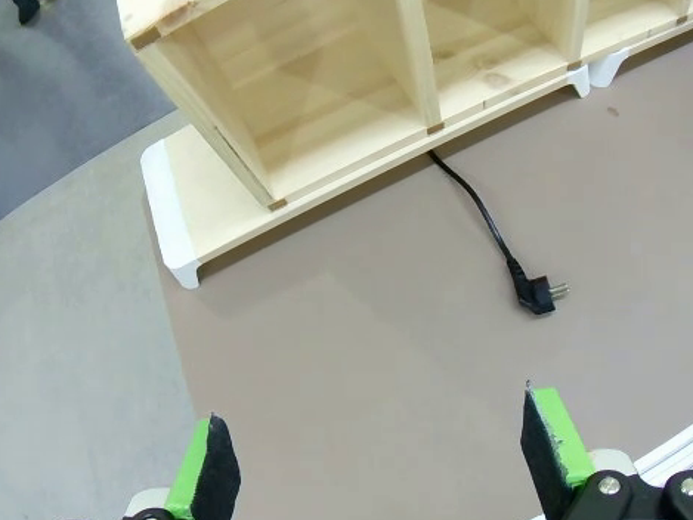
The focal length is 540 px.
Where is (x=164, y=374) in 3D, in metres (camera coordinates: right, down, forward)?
(-0.538, 0.341, 1.504)

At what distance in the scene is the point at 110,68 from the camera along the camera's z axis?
208.7cm

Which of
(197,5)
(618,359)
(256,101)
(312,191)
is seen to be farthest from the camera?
(256,101)

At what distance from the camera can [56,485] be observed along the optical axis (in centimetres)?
145.0

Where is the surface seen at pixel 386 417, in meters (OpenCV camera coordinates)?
(0.042, 0.162, 0.535)

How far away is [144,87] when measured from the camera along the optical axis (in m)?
1.98

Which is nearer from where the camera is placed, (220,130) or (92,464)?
(220,130)

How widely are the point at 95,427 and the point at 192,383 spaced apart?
1147 mm

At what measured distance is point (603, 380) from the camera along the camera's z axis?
0.49 metres

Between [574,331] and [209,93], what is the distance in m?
0.43

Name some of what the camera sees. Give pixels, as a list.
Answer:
- cable (479, 207)

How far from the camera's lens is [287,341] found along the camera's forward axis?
0.59 m

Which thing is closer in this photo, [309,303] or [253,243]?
[309,303]

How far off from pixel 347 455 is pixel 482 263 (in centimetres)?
24.8

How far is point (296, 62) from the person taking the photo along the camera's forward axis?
63.5 cm

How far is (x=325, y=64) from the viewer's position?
0.62 metres

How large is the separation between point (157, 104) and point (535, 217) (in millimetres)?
1732

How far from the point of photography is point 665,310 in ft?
1.64
